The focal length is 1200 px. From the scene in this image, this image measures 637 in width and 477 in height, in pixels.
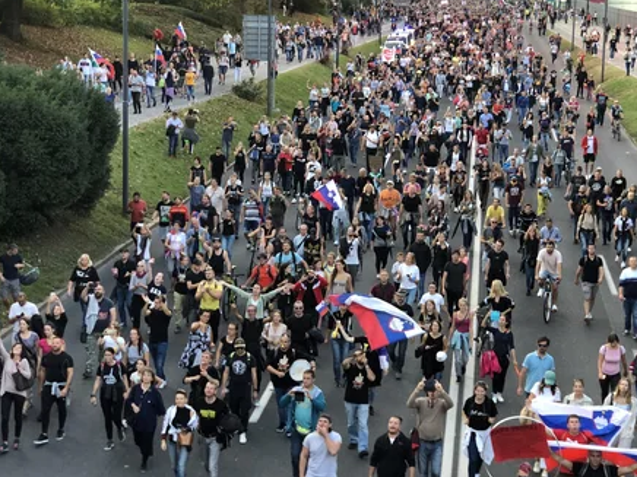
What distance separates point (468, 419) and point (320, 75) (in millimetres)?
49036

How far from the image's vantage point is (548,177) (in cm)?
2869

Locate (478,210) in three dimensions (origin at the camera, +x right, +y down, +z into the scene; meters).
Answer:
(3.95, -0.69, 29.42)

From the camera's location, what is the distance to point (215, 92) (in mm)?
47163

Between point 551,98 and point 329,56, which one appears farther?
point 329,56

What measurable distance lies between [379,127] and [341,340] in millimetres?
19115

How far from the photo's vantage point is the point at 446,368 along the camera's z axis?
57.4 feet

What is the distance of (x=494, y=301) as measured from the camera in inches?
672

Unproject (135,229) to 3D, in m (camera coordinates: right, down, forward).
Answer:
(-3.33, -0.16, 21.86)

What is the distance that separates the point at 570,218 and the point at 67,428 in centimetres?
1781

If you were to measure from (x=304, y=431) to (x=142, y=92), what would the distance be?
29.3m

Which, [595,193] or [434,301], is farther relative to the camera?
[595,193]

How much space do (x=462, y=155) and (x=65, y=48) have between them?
19611 millimetres

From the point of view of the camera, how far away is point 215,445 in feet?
42.3

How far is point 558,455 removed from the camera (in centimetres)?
1133

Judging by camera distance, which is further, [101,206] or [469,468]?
[101,206]

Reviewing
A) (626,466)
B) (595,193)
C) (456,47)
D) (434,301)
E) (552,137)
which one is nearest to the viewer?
(626,466)

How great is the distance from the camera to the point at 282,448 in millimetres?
14394

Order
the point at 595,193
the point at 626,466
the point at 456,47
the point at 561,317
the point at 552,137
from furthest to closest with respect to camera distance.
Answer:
the point at 456,47
the point at 552,137
the point at 595,193
the point at 561,317
the point at 626,466

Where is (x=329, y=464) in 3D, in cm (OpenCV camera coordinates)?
(11, 221, 1168)

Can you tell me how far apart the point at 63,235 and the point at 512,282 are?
31.0 feet

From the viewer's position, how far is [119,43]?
53.6 m

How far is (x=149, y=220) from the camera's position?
29.0m
